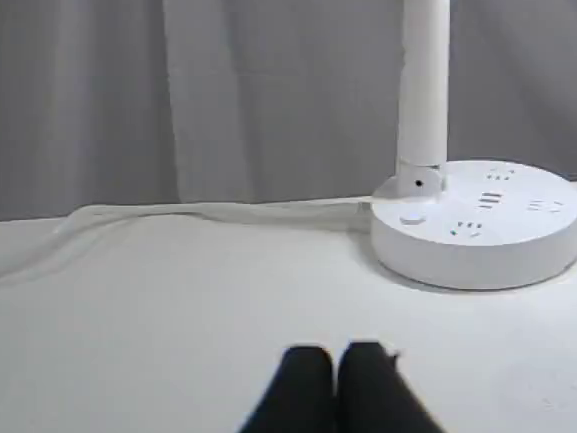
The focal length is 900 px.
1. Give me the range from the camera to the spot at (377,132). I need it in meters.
Maybe 1.411 meters.
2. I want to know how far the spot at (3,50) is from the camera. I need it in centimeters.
Maybe 143.2 centimeters.
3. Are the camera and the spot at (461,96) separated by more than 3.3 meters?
no
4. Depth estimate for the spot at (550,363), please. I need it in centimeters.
Approximately 48.5 centimeters.
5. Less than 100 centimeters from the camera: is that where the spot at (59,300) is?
yes
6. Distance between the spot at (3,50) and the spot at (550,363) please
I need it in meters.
I get 1.165 meters.
